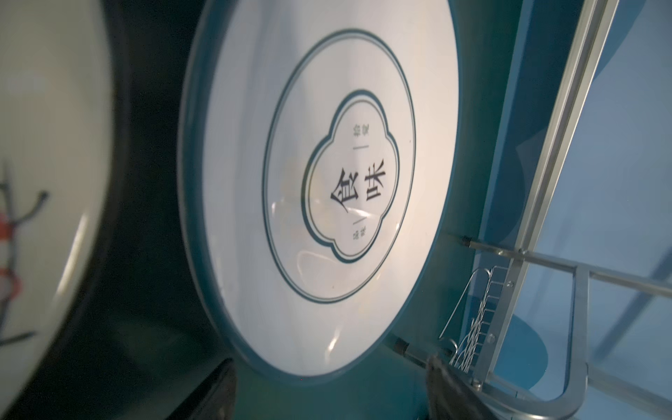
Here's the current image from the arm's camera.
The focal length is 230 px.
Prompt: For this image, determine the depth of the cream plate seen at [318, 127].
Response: That's 9.6 cm.

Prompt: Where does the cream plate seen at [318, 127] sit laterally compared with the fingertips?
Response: Roughly 0.5 cm left.

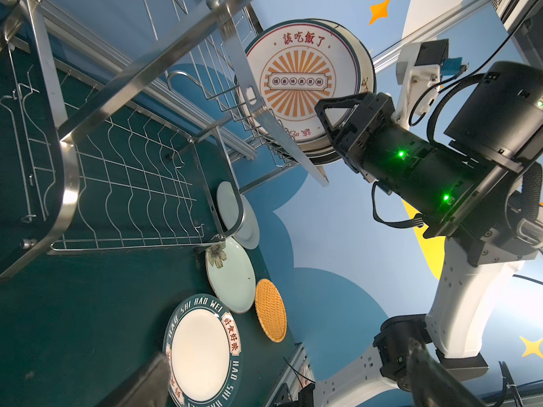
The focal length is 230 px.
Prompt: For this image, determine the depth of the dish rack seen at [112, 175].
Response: That's 40.1 cm.

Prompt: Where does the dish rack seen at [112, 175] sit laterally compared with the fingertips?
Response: Roughly 30.1 cm left.

